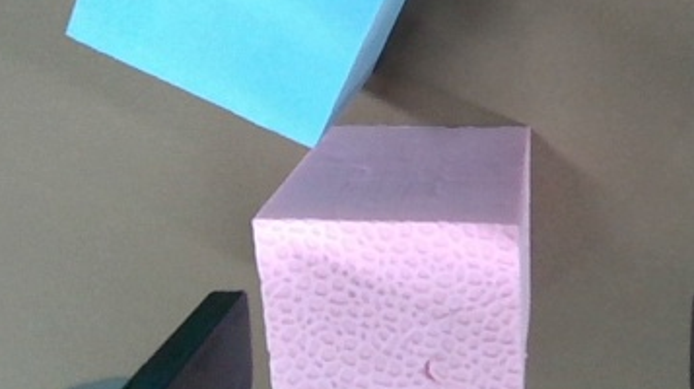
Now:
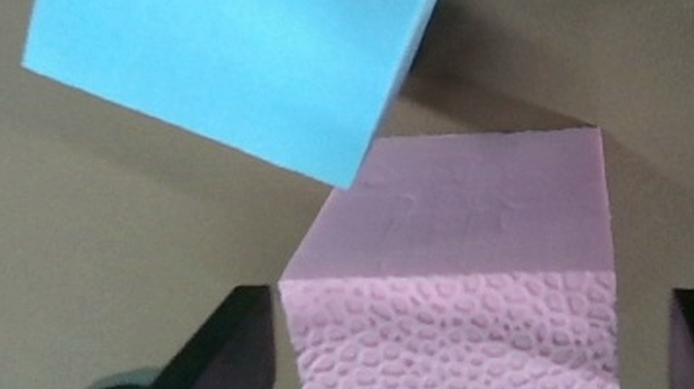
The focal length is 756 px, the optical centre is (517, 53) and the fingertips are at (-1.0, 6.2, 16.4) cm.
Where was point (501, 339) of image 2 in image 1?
[427, 278]
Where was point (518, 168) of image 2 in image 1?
[456, 152]
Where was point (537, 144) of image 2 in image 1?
[475, 137]
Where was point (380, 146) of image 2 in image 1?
[344, 130]
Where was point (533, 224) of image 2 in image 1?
[462, 192]
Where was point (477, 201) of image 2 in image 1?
[419, 174]
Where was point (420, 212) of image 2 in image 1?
[372, 179]
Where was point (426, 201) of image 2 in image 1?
[377, 171]
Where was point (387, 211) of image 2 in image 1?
[345, 176]
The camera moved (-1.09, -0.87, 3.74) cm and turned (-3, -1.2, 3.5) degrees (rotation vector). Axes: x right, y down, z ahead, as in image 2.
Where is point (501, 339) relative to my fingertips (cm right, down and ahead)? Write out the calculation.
Same point in image 1: (427, 278)
Lens distortion: small
With the camera's turn undone = (427, 278) rotated by (3, 1.2, -3.5) degrees = (457, 240)
Disparity in y = 240 - 339 = -99 px
Pixels from centre = 240 - 53 = 187 px
Depth = (focal length · move down - pixels from centre · move ahead) / disparity = (756 · (-0.87) - 187 · 3.74) / (-99) = (-657.72 - 699.38) / (-99) = -1357.1 / (-99) = 13.7 cm
Right of the camera = (x - centre x) · depth / focal length = (501 - 517) · 13.7 / 756 = -0.3 cm
Down from the camera = (y - centre y) · depth / focal length = (339 - 53) · 13.7 / 756 = 5.2 cm
Offset = (right, down, depth) - fingertips = (-0.3, 5.2, 13.7) - (-1.0, 6.2, 16.4) = (0.7, -1.0, -2.7) cm
Is that point where the fingertips would close? maybe
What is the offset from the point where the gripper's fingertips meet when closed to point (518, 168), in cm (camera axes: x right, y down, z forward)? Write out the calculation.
Same point in image 1: (456, 152)
Lens distortion: small
With the camera's turn undone = (456, 152) rotated by (3, 1.2, -3.5) degrees = (477, 115)
Disparity in y = 115 - 168 = -53 px
Pixels from centre = 115 - 53 = 62 px
Depth = (focal length · move down - pixels from centre · move ahead) / disparity = (756 · (-0.87) - 62 · 3.74) / (-53) = (-657.72 - 231.88) / (-53) = -889.6 / (-53) = 16.8 cm
Right of the camera = (x - centre x) · depth / focal length = (518 - 517) · 16.8 / 756 = 0.0 cm
Down from the camera = (y - centre y) · depth / focal length = (168 - 53) · 16.8 / 756 = 2.6 cm
Offset = (right, down, depth) - fingertips = (0.0, 2.6, 16.8) - (-1.0, 6.2, 16.4) = (1.0, -3.6, 0.4) cm
Is that point where the fingertips would close? no
